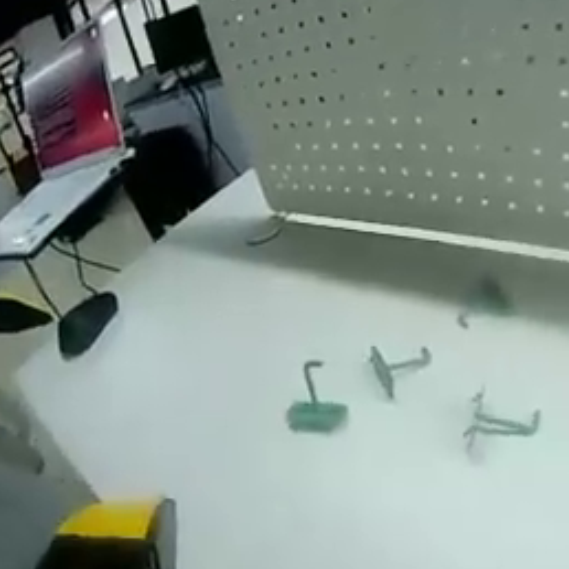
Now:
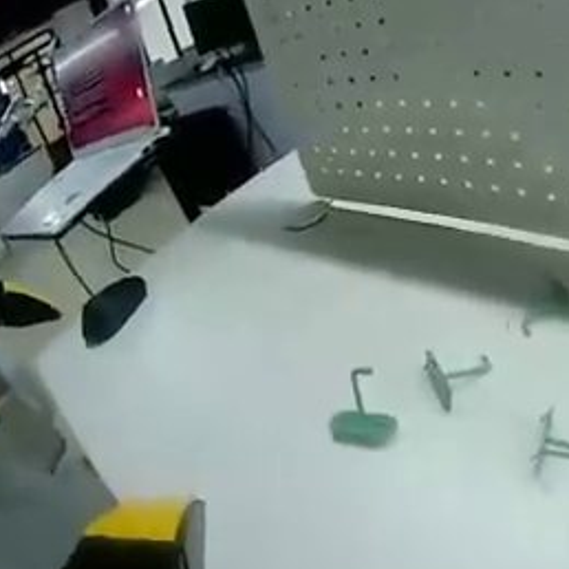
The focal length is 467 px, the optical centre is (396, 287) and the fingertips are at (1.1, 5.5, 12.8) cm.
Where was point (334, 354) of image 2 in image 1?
[289, 354]
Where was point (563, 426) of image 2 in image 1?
[494, 405]
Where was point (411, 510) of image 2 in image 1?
[359, 486]
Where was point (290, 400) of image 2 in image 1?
[249, 397]
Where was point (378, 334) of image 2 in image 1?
[328, 334]
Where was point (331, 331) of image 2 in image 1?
[288, 335]
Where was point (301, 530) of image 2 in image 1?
[262, 510]
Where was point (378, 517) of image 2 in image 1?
[330, 493]
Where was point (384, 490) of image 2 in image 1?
[336, 472]
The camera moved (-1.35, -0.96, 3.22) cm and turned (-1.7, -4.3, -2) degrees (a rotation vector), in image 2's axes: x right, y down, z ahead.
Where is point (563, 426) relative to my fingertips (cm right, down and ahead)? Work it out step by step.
Same point in image 1: (494, 405)
Lens distortion: too large to triangulate
Depth by eye ~ 26.0 cm
Right of the camera ~ 10.1 cm
Down from the camera ~ 8.4 cm
Offset = (right, down, depth) - fingertips = (10.1, 8.4, 26.0) - (1.1, 5.5, 12.8) = (9.0, 2.9, 13.2) cm
Between the fingers? no
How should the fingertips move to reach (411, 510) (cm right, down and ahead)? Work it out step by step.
Same point in image 1: (359, 486)
Lens distortion: significant, but it mostly cancels in the depth
With the camera's turn undone = (359, 486) rotated by (1.7, 4.3, 2) degrees = (388, 468)
Disparity in y = 468 - 510 = -42 px
Pixels from centre = 468 - 287 = 181 px
Depth = (focal length * move down - pixels from centre * move ahead) / disparity = (467 * (-0.96) - 181 * 3.22) / (-42) = (-448.32 - 582.82) / (-42) = -1031.14 / (-42) = 24.6 cm
Right of the camera ~ 0.8 cm
Down from the camera ~ 12.9 cm
Offset = (right, down, depth) - fingertips = (0.8, 12.9, 24.6) - (1.1, 5.5, 12.8) = (-0.3, 7.4, 11.8) cm
Between the fingers? no
